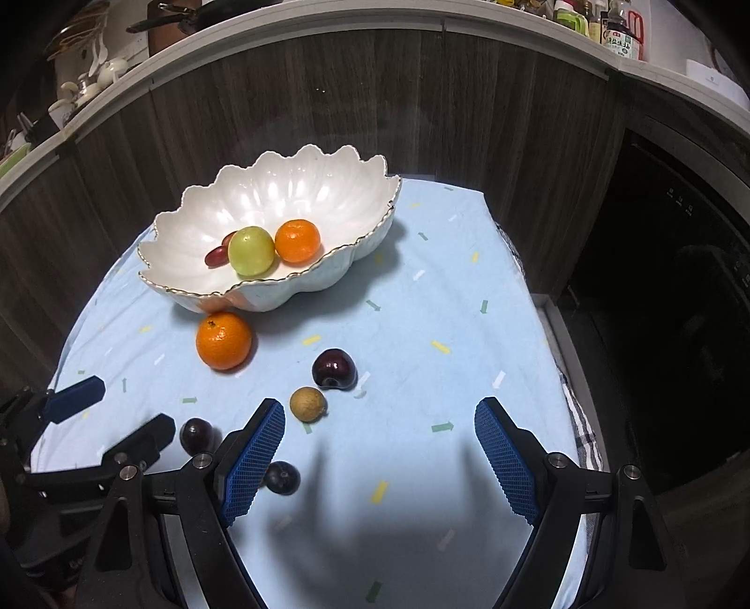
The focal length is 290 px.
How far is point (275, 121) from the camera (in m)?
0.430
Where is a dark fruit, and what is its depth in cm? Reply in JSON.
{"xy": [334, 371], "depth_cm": 18.7}
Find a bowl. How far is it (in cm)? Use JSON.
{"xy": [347, 195], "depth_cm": 32.9}
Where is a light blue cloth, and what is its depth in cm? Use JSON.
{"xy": [444, 540], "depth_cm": 12.9}
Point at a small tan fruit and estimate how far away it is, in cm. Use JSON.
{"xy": [305, 402], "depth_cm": 17.3}
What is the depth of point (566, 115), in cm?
37.4
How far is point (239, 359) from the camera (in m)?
0.203
